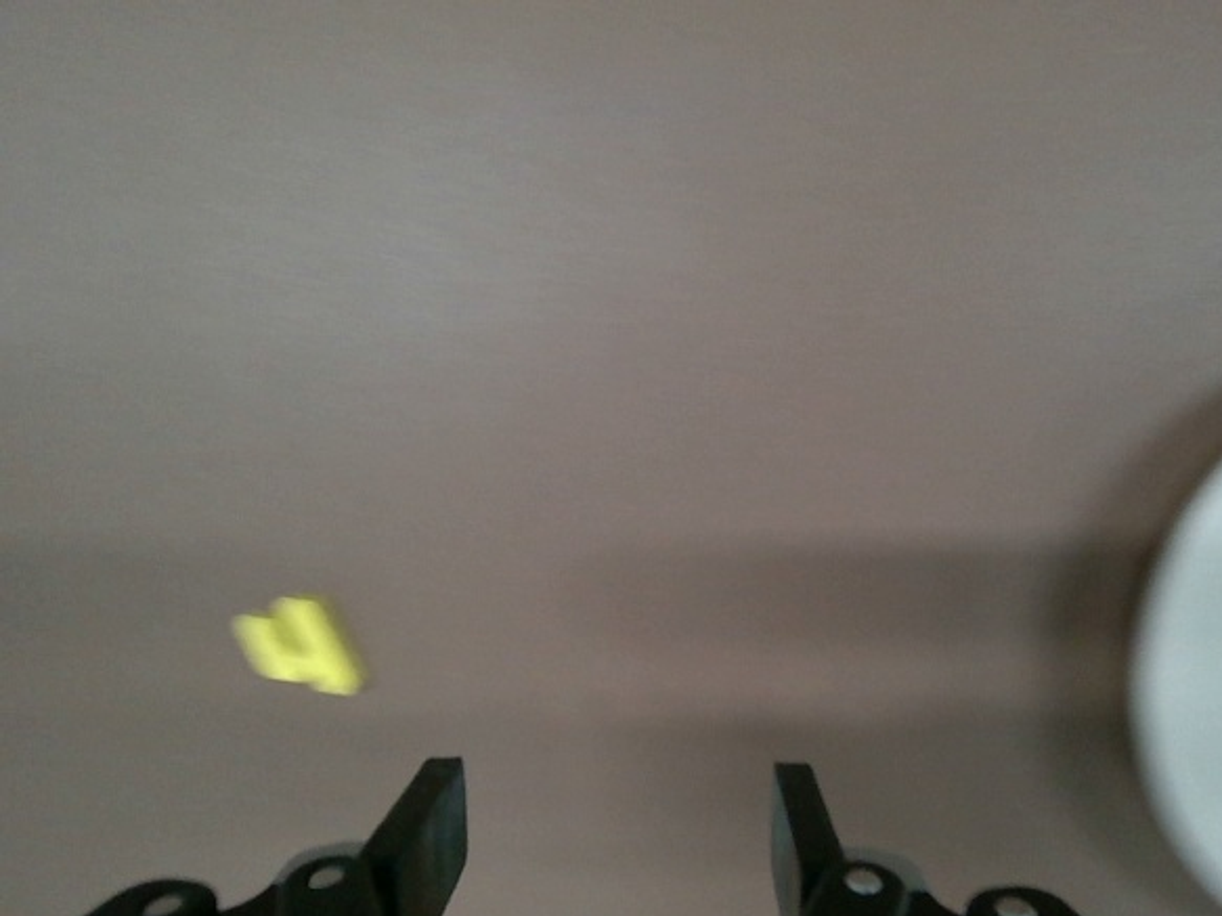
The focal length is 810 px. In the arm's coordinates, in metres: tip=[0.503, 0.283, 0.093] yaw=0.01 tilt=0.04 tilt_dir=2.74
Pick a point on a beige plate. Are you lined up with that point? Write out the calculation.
Beige plate: at (1216, 671)
Spot straight below the gripper: (650, 660)
Offset right in the image ≈ 0.178 m
Offset up in the image ≈ -0.003 m
Image right, in the arm's axes = (cos(yaw), sin(yaw)) = (cos(0.01), sin(0.01)) = (1.000, 0.010)
Image up, in the arm's axes = (-sin(yaw), cos(yaw)) = (-0.010, 1.000)
Move = offset right × image right + offset up × image up = 0.178 × (1.000, 0.010) + (-0.003) × (-0.010, 1.000) = (0.178, -0.001) m
New position = tip + move = (0.503, 0.283) + (0.178, -0.001) = (0.681, 0.282) m
Distance to move = √(0.178² + (-0.001)²) = 0.178 m
Lined up (within 0.02 m)? 0.178 ≥ 0.02, so no
